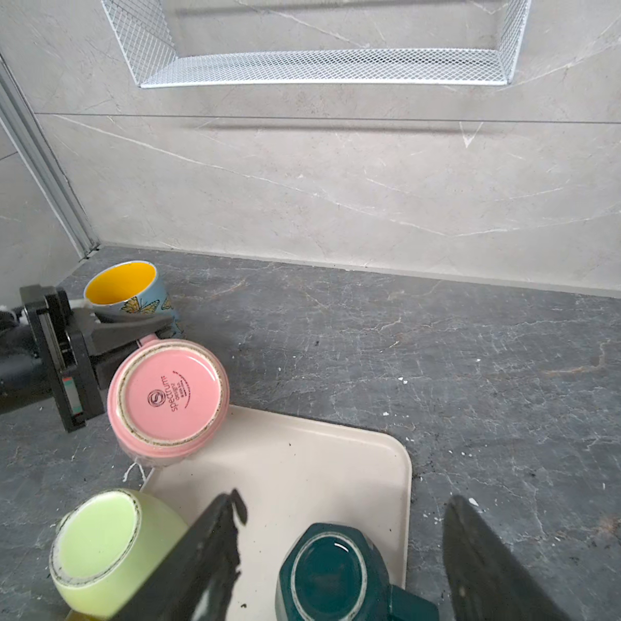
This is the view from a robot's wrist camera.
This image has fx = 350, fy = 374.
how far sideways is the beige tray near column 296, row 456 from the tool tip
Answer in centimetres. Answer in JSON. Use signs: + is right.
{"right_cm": -4.4}

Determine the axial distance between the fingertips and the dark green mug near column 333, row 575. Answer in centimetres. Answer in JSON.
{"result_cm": 6.3}

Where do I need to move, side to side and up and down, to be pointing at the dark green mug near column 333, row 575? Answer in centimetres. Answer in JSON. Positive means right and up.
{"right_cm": -0.2, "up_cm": -14.8}

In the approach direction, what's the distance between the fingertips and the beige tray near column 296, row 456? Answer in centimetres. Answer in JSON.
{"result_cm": 21.4}

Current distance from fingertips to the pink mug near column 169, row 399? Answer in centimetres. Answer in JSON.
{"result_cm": 22.4}

